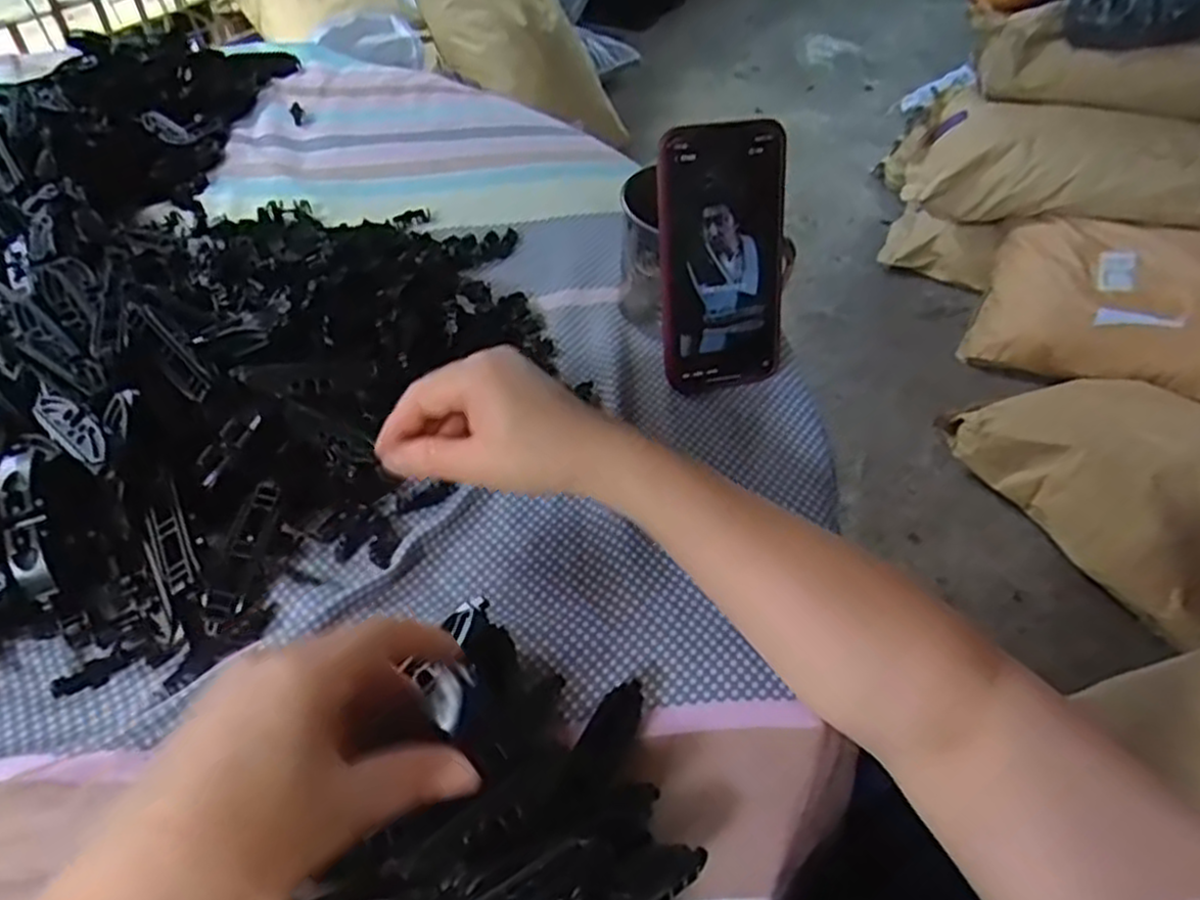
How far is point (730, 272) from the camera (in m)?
0.47
